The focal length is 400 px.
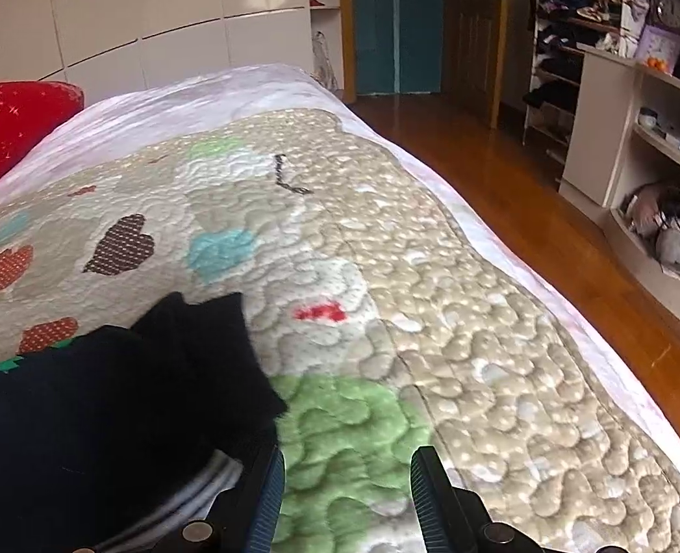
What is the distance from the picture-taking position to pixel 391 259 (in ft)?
0.823

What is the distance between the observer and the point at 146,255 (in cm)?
29.5

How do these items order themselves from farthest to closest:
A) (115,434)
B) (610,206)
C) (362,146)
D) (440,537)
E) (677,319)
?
(610,206) → (677,319) → (362,146) → (115,434) → (440,537)

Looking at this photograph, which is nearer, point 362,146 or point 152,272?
point 152,272

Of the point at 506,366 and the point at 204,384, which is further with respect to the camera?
the point at 506,366

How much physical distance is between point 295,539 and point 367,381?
80mm

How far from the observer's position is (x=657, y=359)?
0.838 meters

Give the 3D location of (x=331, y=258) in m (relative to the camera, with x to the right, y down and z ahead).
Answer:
(-0.005, -0.011, 0.247)

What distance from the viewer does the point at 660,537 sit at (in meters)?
0.105

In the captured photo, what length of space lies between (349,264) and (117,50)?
6.846 feet

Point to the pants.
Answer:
(49, 444)

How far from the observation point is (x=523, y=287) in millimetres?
238

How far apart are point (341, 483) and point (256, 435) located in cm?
4.5

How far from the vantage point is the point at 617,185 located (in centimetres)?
119.3

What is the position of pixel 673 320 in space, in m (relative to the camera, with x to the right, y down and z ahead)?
(1.056, 0.080, 0.938)

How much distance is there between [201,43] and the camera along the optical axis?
1.694 metres

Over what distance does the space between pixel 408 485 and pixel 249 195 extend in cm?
27.2

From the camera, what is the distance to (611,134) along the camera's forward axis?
1126mm
